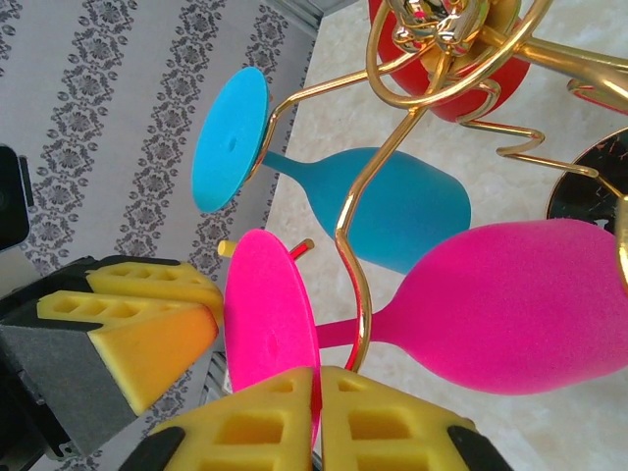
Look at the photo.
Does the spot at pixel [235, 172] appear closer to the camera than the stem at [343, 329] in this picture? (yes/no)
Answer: no
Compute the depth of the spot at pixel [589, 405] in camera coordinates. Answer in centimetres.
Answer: 30.5
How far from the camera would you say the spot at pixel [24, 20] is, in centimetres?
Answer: 54.6
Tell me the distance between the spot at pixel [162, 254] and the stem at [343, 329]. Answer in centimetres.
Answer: 65.1
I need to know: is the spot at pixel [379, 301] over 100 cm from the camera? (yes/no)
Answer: no
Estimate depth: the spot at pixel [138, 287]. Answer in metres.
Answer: 0.161
